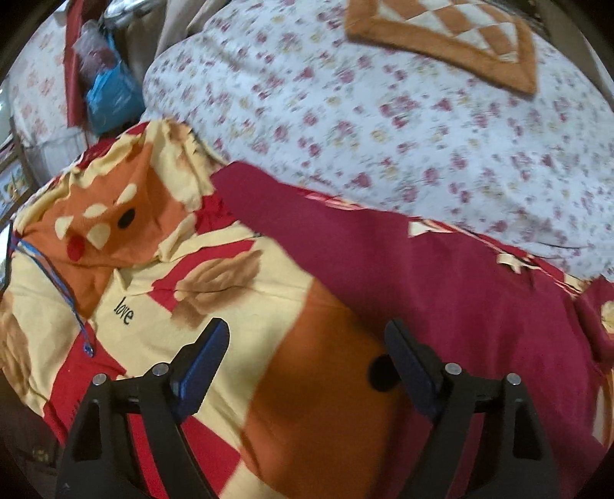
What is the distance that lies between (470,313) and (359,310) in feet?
0.40

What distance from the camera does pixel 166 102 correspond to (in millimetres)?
430

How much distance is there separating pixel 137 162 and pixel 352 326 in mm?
381

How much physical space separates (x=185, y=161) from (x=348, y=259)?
13.05 inches

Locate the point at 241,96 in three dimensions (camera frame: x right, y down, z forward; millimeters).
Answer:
(-130, -320, 378)

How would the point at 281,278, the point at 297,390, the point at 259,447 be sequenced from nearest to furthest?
the point at 259,447 < the point at 297,390 < the point at 281,278

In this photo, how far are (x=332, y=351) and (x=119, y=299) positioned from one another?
0.26 m

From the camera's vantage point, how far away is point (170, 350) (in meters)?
0.17

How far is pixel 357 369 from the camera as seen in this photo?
16.9cm

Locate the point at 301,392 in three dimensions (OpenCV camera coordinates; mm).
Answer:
(-4, 101, 156)

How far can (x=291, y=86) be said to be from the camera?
366 millimetres

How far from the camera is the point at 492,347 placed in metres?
0.16

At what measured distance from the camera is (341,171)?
1.200ft

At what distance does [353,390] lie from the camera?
15.6cm

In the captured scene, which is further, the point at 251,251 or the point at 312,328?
the point at 251,251

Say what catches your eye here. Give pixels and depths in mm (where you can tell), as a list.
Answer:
- bedspread [215, 307]: 203 mm
- dark red garment [422, 276]: 231 mm
- orange checked cushion [441, 42]
- bulky floral quilt [384, 127]: 332 mm
- blue bag [111, 96]

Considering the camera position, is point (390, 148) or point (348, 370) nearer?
point (348, 370)

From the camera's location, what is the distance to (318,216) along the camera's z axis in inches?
12.35
